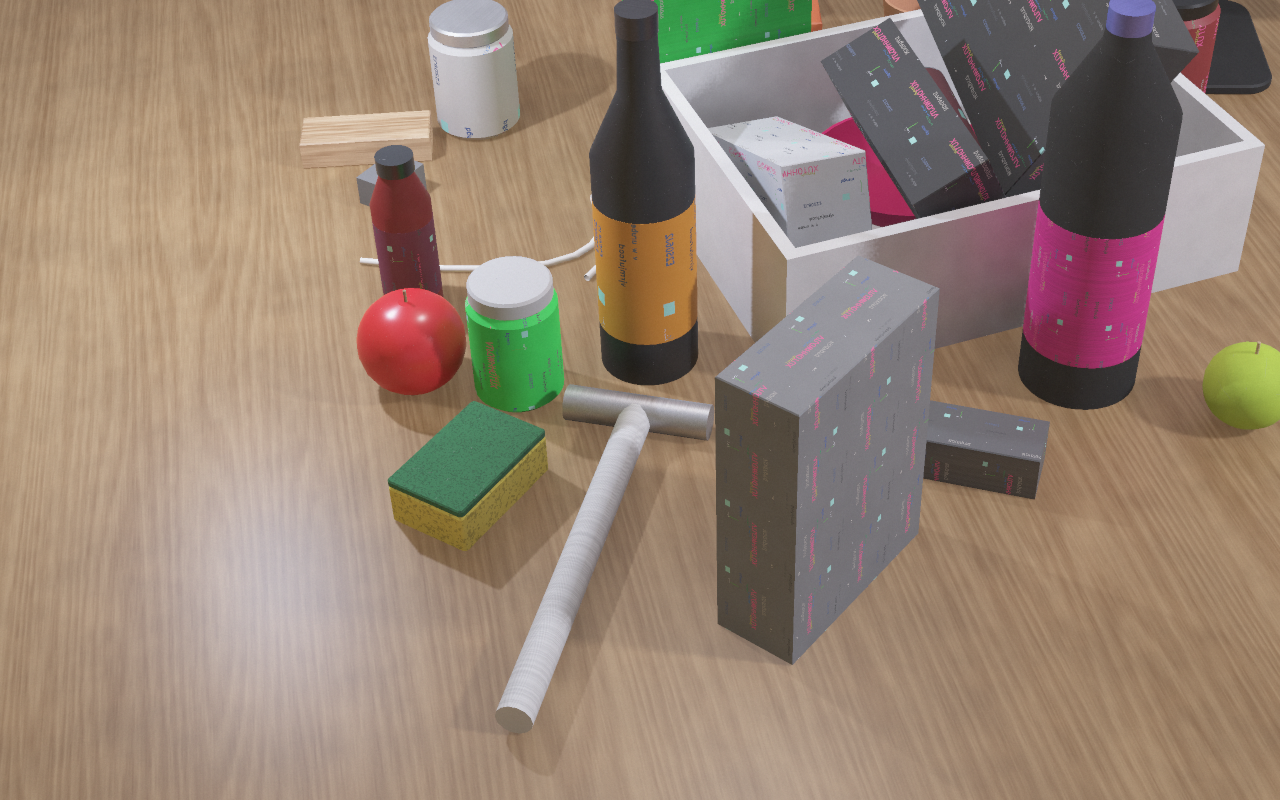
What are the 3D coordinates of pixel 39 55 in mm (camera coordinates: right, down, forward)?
(-602, -345, 1838)

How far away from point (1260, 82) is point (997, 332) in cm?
45.8

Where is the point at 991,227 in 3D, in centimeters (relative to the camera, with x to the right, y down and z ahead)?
(26.3, -12.9, 137.2)

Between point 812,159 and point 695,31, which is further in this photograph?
point 695,31

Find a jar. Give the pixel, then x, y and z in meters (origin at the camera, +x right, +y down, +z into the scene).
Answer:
[473,69], at (-0.148, -0.295, 1.634)

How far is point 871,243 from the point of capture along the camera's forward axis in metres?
1.341

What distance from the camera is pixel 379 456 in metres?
1.356

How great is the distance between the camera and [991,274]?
140.2 centimetres

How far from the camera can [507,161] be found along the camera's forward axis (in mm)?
1658

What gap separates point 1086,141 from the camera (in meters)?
1.228

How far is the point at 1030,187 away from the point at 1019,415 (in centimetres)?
18.1

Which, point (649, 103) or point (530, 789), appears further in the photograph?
point (649, 103)

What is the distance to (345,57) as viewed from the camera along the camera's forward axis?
181.4cm

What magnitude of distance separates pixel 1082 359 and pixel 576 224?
46.3cm

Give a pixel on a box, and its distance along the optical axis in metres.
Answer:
(801, 177), 1.370 metres

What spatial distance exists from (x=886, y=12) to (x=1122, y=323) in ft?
1.554

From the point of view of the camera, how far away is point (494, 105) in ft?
5.456

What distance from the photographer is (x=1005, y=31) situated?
1.414 meters

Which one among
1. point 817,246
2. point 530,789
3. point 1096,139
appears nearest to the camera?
point 530,789
